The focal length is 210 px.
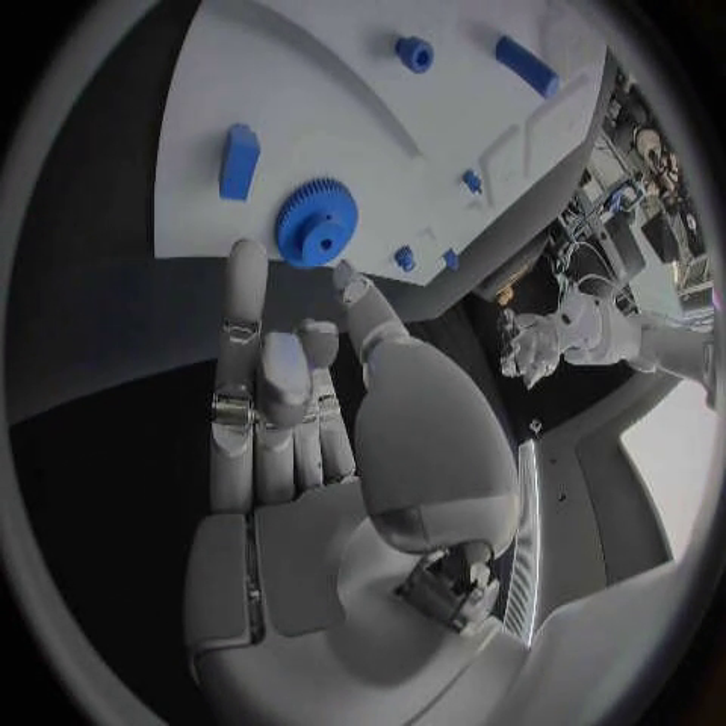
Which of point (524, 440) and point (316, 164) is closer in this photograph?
point (316, 164)

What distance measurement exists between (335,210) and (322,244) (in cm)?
2.2

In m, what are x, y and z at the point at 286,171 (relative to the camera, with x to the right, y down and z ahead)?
(-0.040, -0.088, 0.094)

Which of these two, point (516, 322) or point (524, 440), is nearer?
point (516, 322)

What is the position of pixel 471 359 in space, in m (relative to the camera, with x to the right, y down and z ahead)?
(1.219, -0.037, 1.986)

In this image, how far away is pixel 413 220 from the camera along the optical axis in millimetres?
187

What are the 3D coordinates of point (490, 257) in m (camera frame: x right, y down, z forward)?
(0.361, -0.228, 0.455)

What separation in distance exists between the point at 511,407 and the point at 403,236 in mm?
3046

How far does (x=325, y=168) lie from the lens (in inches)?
4.09

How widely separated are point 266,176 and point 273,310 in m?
0.136

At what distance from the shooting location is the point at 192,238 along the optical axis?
92mm

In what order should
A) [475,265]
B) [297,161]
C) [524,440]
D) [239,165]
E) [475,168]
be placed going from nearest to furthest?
[239,165], [297,161], [475,168], [475,265], [524,440]

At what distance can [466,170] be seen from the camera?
146mm

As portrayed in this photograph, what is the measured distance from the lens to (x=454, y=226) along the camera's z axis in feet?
0.756

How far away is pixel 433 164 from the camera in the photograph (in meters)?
0.131

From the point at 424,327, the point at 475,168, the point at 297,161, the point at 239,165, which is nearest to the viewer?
the point at 239,165

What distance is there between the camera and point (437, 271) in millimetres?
339

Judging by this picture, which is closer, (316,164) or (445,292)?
(316,164)

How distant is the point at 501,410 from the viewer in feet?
7.240

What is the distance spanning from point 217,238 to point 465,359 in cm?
208.1

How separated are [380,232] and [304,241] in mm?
94

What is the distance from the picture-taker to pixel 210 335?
0.181m

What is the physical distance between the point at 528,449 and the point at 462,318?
173.0cm
